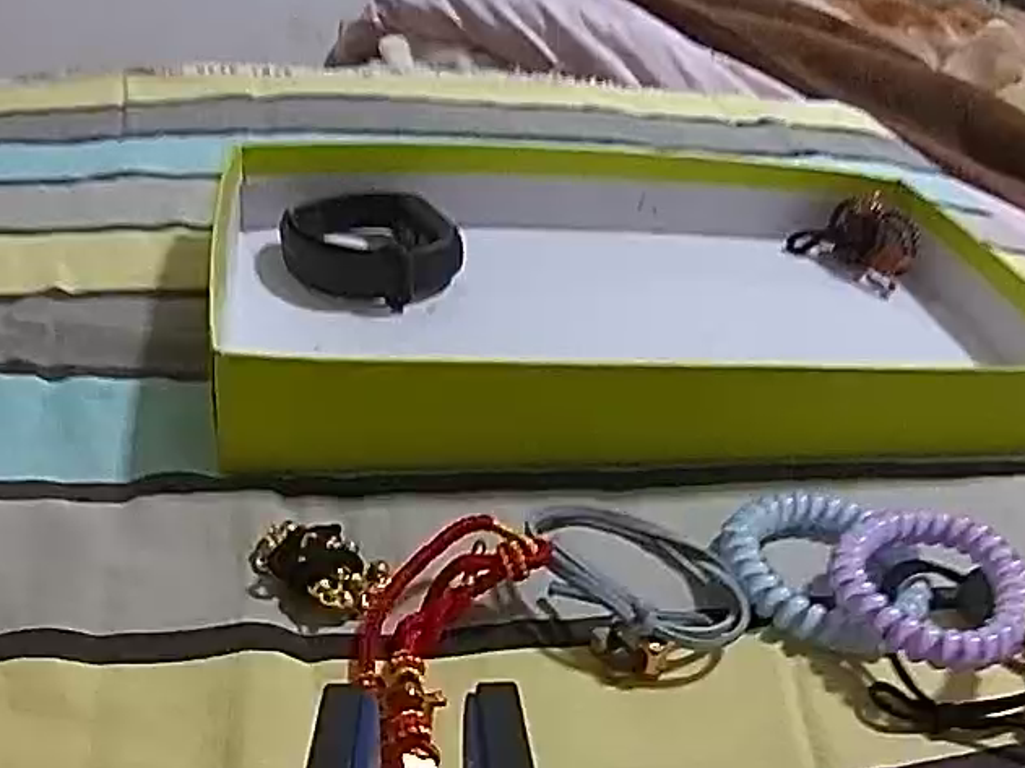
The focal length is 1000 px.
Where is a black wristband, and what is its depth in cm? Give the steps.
Location: (410, 260)
Edges: (281, 250), (463, 250)
Span in the image = 463 − 281 = 182 px
Actual span ≈ 5.9 cm
Depth = focal length × actual span ÷ span in the image = 1000 × 5.9 ÷ 182 = 32.4 cm
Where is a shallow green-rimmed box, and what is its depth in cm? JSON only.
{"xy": [626, 310], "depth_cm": 33.1}
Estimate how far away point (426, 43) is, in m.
0.803
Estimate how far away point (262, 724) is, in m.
0.187
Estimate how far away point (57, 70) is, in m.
1.253
